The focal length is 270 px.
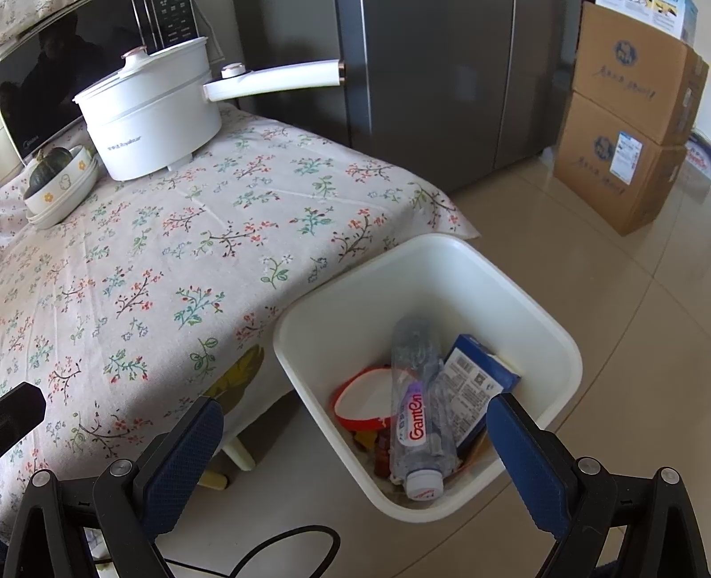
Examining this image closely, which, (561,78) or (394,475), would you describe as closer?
(394,475)

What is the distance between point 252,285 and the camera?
0.247 metres

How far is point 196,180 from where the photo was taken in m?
0.371

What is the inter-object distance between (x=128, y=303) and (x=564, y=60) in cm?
128.5

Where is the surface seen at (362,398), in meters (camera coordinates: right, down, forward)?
(0.009, 0.132, 0.411)

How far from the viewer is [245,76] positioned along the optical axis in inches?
14.08

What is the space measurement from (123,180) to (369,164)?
38.8 centimetres

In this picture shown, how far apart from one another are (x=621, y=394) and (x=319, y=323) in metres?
0.605

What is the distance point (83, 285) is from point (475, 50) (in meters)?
0.783

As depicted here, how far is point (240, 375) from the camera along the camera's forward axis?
0.276m

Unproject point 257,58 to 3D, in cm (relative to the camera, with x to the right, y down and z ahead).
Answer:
(-27.3, -66.1, 67.3)

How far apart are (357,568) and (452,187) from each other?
82.4 centimetres

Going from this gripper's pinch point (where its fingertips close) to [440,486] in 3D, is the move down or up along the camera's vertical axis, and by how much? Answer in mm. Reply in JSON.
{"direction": "down", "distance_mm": 120}

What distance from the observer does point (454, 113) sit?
0.582 meters

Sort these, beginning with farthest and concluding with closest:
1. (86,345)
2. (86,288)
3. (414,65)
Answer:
(414,65) > (86,288) > (86,345)

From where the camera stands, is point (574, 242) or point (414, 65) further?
point (574, 242)

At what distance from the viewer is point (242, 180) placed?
354mm

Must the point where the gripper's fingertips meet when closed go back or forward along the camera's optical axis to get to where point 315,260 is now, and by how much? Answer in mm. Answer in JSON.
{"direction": "forward", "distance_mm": 132}

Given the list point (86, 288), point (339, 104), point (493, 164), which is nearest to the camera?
point (86, 288)

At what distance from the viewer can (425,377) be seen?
0.326 metres

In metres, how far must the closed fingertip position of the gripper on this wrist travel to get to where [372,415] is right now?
0.277

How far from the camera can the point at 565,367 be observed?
9.86 inches

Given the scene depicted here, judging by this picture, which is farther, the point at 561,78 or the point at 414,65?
the point at 561,78

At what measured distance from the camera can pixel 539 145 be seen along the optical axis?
2.983 feet

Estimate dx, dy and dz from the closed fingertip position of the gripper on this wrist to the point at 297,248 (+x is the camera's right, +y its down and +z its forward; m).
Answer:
(-0.051, -0.079, 0.141)

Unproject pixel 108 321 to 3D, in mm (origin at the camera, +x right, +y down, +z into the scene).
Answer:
(-233, 22, 236)

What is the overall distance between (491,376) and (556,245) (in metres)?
0.564
